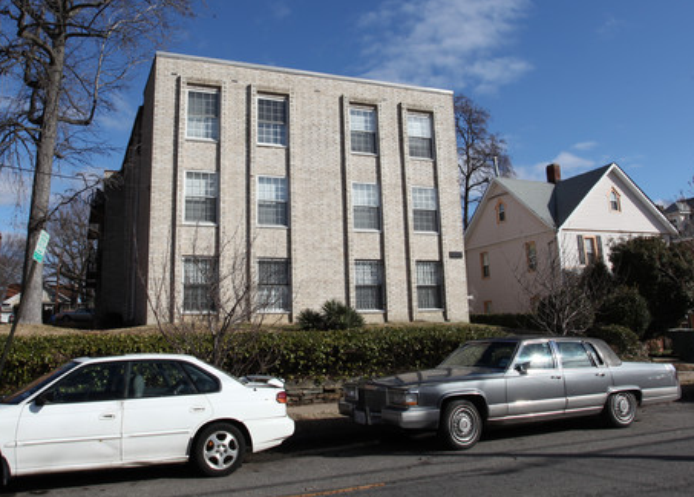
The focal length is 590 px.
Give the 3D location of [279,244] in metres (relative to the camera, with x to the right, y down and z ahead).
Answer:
(-2.47, -0.15, 21.35)

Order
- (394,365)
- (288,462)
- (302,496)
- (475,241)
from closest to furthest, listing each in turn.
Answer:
1. (302,496)
2. (288,462)
3. (394,365)
4. (475,241)

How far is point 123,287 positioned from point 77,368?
67.7 feet

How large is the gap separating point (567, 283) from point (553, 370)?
7.20 metres

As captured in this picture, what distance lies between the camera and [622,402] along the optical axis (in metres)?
10.0

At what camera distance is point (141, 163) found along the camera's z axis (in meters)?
23.7

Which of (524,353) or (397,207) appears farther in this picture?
(397,207)

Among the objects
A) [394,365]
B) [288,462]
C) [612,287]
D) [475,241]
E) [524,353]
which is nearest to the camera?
[288,462]

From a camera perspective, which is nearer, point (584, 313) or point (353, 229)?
point (584, 313)

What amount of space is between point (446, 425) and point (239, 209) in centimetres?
1428

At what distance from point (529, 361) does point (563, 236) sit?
79.6 ft

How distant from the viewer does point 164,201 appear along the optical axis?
19.8 metres

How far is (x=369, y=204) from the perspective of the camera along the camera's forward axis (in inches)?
910

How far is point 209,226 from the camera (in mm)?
20414

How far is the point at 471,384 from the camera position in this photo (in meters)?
8.46

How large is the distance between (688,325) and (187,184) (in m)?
22.6

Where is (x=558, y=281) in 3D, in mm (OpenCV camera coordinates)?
(6345, 966, 18720)

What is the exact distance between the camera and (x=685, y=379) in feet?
53.6

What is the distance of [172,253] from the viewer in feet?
63.4

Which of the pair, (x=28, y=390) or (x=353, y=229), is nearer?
(x=28, y=390)

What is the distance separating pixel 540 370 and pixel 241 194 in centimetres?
1414

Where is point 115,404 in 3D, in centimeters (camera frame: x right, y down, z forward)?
(-257, 172, 645)

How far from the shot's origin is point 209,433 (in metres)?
6.85
